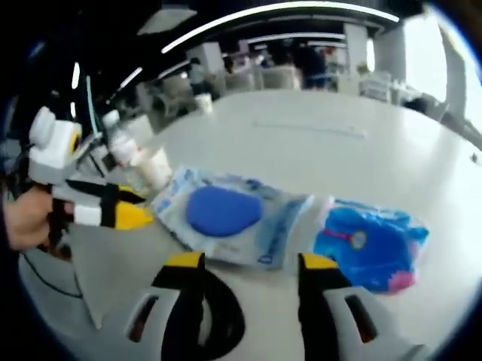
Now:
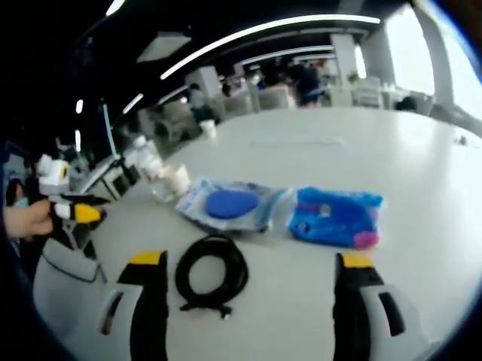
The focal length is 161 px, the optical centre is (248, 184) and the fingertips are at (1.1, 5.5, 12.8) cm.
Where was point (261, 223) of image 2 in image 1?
[270, 256]
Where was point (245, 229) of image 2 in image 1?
[246, 263]
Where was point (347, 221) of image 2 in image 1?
[383, 258]
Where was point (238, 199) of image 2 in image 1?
[233, 205]
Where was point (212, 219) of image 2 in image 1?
[194, 234]
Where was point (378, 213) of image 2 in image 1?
[419, 249]
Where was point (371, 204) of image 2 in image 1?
[413, 236]
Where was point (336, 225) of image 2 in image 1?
[369, 262]
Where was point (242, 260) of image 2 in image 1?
[237, 307]
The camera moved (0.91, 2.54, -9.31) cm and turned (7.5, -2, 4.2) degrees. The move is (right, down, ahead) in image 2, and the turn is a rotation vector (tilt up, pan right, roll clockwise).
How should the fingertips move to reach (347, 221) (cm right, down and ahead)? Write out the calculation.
Match in image 1: (383, 258)
Lens distortion: too large to triangulate
Estimated depth ≈ 18.1 cm
Right of the camera ≈ 13.3 cm
Down from the camera ≈ 5.0 cm
From the fingertips = (right, down, depth) - fingertips = (13.3, 5.0, 18.1) - (1.1, 5.5, 12.8) = (12.2, -0.5, 5.3) cm
Between the fingers? no
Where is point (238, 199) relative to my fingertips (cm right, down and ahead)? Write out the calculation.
Match in image 1: (233, 205)
Lens distortion: small
With the camera's turn undone = (233, 205) rotated by (-7.5, 2, -4.2) degrees = (241, 228)
Shift in y = 228 - 199 = 29 px
Pixels from centre = 228 - 184 = 44 px
Depth = (focal length × move down - pixels from centre × move ahead) / shift = (161 × 2.54 - 44 × (-9.31)) / 29 = (408.94 - (-409.64)) / 29 = 818.58 / 29 = 28.2 cm
Right of the camera = (x - centre x) × depth / focal length = (238 - 248) × 28.2 / 161 = -1.8 cm
Down from the camera = (y - centre y) × depth / focal length = (199 - 184) × 28.2 / 161 = 2.6 cm
From the fingertips = (right, down, depth) - fingertips = (-1.8, 2.6, 28.2) - (1.1, 5.5, 12.8) = (-2.9, -2.9, 15.4) cm
Between the fingers? no
